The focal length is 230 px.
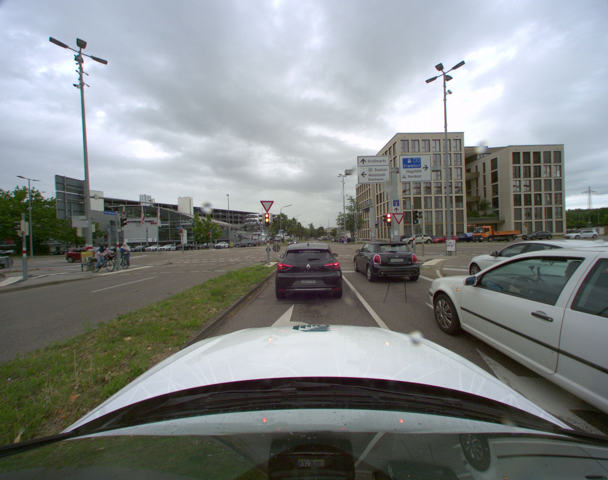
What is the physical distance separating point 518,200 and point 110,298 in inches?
3096

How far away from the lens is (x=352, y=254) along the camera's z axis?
2149 cm

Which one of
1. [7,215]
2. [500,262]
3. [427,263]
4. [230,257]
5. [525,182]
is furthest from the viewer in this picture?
[525,182]

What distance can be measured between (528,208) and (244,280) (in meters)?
77.1

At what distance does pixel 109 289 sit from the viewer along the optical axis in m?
7.69

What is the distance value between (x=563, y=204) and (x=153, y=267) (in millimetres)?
87156

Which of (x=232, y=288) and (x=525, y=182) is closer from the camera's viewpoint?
(x=232, y=288)

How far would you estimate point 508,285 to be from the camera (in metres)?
2.88

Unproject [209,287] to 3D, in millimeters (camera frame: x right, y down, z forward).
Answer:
(-2897, 1411, 6645)

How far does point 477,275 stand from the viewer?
301 centimetres

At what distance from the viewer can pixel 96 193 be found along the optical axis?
1678 cm

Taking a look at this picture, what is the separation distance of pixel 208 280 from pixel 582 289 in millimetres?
8963

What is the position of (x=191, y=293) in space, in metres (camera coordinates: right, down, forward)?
(-3.05, 1.43, 5.96)

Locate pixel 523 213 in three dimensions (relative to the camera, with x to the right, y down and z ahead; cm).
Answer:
(5433, -629, 5738)

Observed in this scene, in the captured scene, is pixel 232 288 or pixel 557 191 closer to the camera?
pixel 232 288

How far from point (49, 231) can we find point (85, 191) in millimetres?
42226

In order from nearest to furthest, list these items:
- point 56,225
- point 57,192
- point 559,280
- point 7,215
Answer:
1. point 559,280
2. point 57,192
3. point 7,215
4. point 56,225

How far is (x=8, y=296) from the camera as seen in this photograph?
7297 millimetres

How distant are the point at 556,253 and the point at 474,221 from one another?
69.4 m

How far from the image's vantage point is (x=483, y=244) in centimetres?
2795

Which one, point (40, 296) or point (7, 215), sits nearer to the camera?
point (40, 296)

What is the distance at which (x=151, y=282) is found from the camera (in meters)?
8.90

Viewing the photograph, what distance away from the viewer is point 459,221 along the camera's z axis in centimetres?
5666
